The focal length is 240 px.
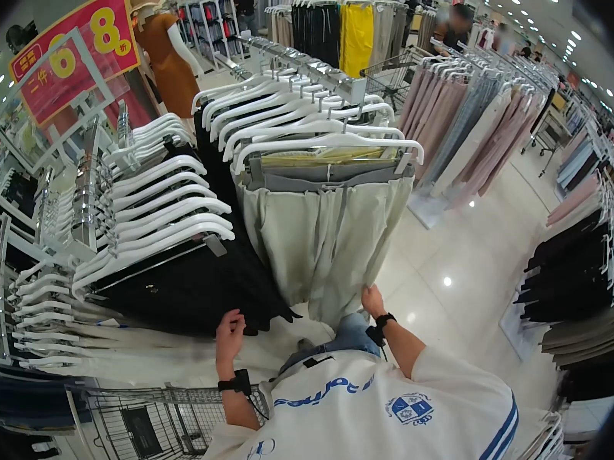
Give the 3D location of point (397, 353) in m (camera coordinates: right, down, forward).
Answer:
(0.218, 0.293, 0.475)

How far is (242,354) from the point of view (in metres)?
1.177

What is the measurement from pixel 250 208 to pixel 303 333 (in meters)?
1.202

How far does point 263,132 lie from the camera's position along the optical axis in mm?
382

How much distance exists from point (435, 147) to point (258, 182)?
1366 mm

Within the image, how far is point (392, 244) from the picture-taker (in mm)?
1637

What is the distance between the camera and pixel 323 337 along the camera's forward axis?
147.1 cm

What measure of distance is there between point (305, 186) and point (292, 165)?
0.051 m

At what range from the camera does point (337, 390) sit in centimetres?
29.9

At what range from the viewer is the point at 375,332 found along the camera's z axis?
589 mm

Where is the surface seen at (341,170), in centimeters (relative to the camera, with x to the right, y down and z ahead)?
(6.5, -11.1, 43.1)

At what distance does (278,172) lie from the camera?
16.21 inches

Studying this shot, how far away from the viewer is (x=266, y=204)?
46.4 cm

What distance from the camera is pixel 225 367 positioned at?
0.443m

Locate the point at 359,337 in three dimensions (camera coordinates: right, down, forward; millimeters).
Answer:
(175, 352, 709)

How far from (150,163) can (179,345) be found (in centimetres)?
53.6

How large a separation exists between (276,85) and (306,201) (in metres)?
0.270

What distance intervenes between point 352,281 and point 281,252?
0.847 ft

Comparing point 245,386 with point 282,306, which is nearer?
point 245,386

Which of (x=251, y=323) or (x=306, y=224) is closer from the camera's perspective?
(x=306, y=224)
